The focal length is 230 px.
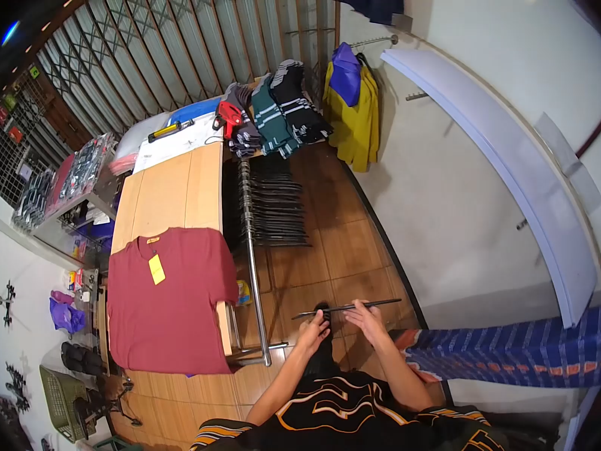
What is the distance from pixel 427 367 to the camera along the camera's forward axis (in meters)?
0.979

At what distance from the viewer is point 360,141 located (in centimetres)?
125.5

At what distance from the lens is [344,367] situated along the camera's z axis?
1.223 metres

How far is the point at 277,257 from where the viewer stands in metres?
1.614

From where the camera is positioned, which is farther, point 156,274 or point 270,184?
point 270,184

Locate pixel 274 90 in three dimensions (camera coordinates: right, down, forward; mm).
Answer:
(-126, -648, 972)

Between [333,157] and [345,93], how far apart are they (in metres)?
0.835

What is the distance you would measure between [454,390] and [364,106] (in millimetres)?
1853

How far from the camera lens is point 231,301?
578 millimetres

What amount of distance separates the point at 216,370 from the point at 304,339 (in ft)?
0.797

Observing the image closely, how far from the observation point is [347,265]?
154.6cm

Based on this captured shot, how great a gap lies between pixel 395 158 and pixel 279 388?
4.194 feet

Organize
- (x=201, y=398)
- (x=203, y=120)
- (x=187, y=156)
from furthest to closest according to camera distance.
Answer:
(x=201, y=398)
(x=203, y=120)
(x=187, y=156)

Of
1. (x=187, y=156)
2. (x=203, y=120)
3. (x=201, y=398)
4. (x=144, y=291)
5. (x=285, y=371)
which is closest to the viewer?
(x=285, y=371)

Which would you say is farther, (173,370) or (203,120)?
(203,120)

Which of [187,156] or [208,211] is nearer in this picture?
[208,211]

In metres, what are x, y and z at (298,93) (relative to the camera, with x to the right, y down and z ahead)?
(-0.012, -0.639, 0.987)

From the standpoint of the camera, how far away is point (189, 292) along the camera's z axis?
1.813ft

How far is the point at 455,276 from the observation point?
40.04 inches

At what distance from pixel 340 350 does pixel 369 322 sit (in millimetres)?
909

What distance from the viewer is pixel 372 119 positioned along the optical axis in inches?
43.83

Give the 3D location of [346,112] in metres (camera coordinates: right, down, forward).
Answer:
(0.268, -0.675, 1.235)

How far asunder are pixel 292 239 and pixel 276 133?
45.2cm
